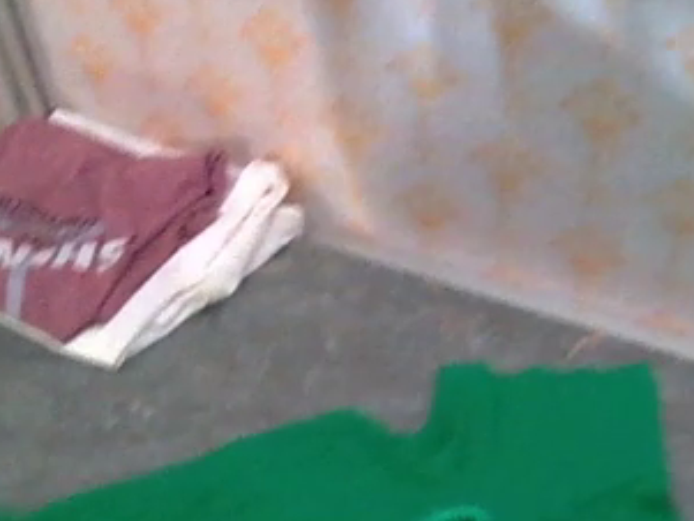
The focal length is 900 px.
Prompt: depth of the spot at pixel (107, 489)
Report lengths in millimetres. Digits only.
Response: 606

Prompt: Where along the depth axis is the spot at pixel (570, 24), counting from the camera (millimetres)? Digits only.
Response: 596

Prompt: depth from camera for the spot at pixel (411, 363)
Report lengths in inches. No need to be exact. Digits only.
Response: 26

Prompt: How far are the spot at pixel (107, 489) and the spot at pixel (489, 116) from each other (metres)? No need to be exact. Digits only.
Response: 0.37

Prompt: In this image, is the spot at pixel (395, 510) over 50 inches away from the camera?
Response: no

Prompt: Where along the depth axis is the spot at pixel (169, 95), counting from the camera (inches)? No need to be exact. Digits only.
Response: 34

